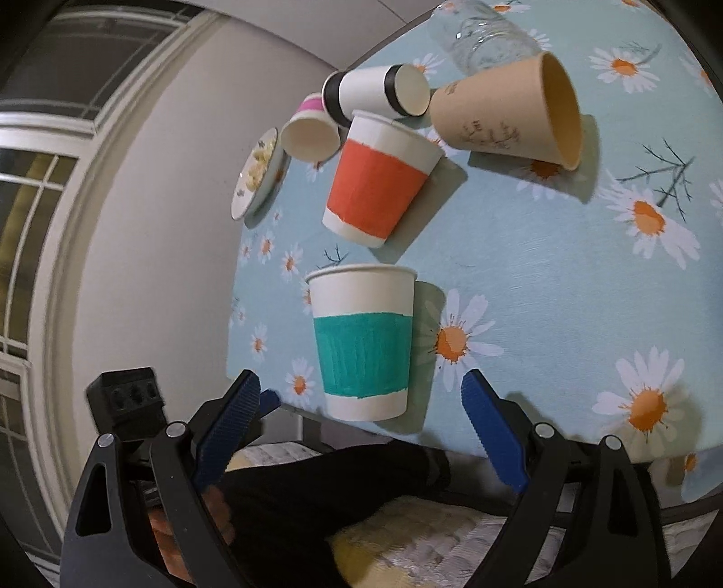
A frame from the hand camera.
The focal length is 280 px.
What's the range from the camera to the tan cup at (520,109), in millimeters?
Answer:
93
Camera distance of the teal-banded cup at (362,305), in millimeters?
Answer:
156
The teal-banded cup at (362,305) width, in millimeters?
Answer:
59
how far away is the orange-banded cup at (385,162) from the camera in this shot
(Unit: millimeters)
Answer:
167
